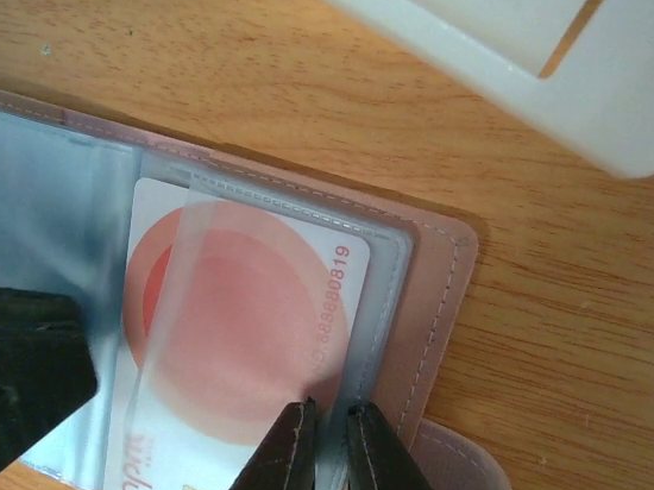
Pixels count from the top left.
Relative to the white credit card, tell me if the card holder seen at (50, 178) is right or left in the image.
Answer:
left
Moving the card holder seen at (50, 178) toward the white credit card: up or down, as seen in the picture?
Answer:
down
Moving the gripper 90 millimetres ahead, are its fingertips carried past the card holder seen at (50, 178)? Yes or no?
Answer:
yes
